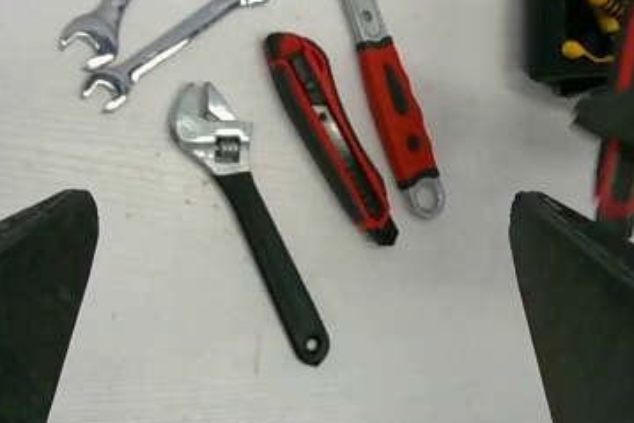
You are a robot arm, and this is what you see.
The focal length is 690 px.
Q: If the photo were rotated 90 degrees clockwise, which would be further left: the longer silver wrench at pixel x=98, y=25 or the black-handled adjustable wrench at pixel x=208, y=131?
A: the black-handled adjustable wrench
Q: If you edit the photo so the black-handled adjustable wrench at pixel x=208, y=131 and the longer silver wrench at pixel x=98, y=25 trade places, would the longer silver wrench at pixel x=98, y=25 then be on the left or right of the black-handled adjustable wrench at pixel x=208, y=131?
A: right
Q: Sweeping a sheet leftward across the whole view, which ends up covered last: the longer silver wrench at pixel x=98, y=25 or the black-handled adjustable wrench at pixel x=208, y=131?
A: the longer silver wrench
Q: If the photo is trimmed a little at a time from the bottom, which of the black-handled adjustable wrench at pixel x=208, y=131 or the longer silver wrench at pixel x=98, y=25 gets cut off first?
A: the black-handled adjustable wrench
